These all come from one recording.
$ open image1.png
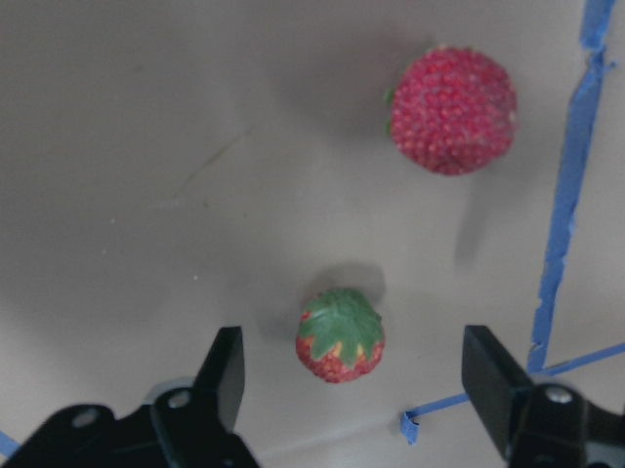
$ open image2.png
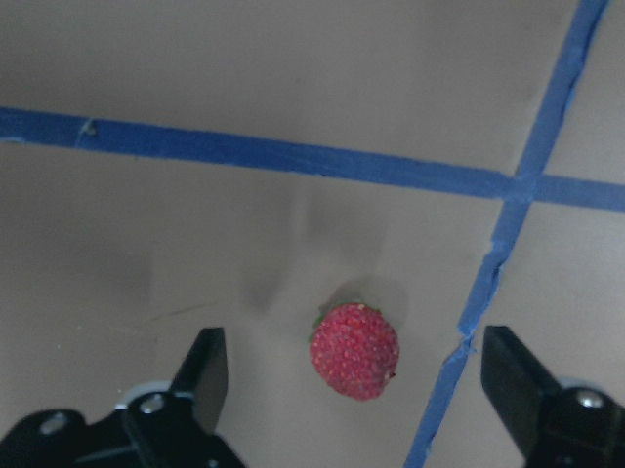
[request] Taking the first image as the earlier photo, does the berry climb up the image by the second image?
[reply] no
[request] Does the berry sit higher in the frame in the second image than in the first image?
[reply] no
